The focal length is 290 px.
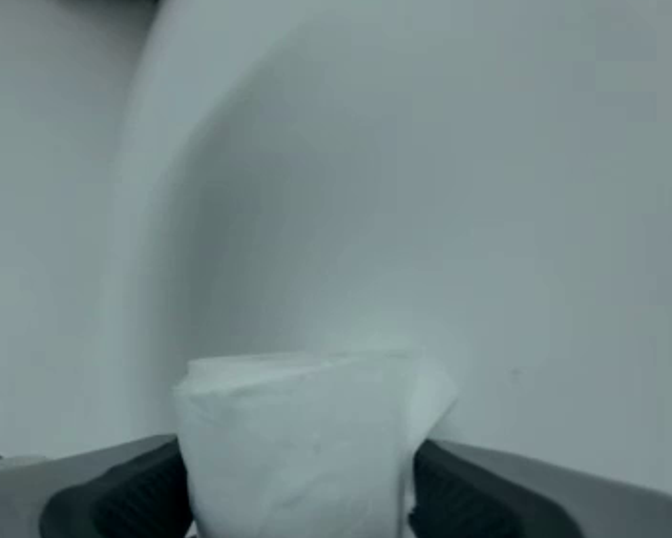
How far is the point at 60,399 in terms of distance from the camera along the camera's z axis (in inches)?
19.27

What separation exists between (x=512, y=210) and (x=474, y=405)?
0.241 feet

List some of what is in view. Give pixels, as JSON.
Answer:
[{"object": "new toilet paper roll", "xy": [298, 475]}]

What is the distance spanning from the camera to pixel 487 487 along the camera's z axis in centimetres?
5.3

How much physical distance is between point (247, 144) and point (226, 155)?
0.030 m

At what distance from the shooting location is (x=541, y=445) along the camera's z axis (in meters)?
0.082

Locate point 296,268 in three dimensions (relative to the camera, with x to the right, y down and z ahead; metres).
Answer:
(-0.023, -0.001, 0.166)

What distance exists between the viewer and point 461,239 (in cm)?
11.1

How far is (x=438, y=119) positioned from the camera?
0.120 meters

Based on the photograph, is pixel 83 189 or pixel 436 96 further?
pixel 83 189

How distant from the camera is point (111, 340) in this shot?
0.421m

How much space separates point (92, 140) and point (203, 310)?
0.969m

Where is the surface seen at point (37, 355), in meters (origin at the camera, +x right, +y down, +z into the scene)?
(-0.770, 0.212, 0.489)

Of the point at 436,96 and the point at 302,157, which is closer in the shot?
the point at 436,96

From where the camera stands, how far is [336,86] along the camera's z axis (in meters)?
0.158

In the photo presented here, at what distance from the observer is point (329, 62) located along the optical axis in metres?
0.163

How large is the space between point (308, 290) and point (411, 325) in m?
0.063

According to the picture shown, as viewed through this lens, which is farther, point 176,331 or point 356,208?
point 176,331
